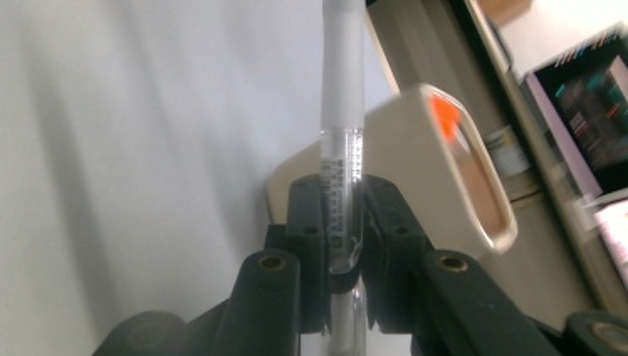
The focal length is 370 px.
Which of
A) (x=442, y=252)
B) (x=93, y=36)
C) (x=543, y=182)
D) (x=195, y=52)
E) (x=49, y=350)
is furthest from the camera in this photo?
(x=543, y=182)

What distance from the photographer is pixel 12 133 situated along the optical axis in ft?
0.42

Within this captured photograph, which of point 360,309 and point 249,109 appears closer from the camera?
point 360,309

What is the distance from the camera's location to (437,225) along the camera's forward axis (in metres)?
0.15

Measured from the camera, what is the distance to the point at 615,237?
1.42 meters

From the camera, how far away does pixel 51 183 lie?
13.2cm

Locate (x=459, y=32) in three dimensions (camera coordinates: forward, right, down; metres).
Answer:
(1.420, 0.560, -0.561)

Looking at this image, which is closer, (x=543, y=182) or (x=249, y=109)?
(x=249, y=109)

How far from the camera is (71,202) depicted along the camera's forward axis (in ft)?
0.44

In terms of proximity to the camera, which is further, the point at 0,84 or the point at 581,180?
the point at 581,180

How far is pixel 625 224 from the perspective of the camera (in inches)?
55.28

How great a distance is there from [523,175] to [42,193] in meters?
1.48

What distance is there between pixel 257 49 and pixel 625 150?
166.5 cm

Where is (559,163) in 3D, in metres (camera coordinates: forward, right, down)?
(1.530, 1.025, -0.059)

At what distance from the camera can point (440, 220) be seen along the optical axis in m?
0.15

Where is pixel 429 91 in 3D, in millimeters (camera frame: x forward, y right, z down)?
(161, 50, -38)

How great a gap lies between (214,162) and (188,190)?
0.085 ft

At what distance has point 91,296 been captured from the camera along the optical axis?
128 mm

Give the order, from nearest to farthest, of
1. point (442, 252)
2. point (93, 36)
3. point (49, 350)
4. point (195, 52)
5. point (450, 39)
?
point (442, 252)
point (49, 350)
point (93, 36)
point (195, 52)
point (450, 39)

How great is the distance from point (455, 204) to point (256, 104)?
0.493 ft

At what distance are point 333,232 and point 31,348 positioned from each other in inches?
4.00

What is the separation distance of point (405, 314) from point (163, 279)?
111 mm

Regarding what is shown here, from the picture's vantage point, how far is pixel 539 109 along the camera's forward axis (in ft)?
5.12
